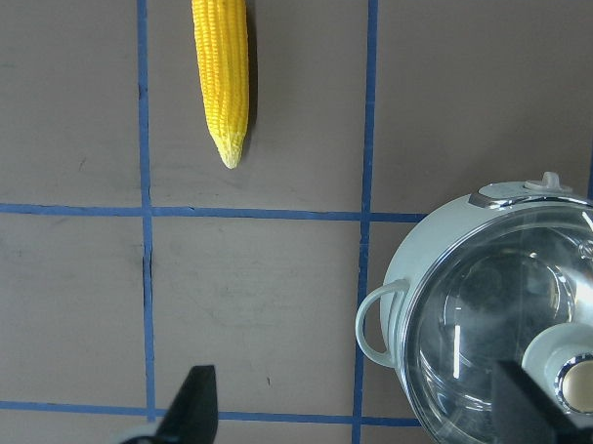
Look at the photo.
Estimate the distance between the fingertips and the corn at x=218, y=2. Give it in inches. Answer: 15.0 in
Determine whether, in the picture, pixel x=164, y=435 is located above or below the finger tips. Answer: below
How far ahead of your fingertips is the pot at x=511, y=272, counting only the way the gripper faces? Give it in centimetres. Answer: 27.4 cm
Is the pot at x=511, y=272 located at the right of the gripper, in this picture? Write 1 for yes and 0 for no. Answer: 1
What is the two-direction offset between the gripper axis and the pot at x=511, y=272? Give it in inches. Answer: right: 7.0 in, down: 1.2 in
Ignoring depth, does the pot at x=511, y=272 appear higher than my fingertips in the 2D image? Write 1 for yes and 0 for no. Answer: 1
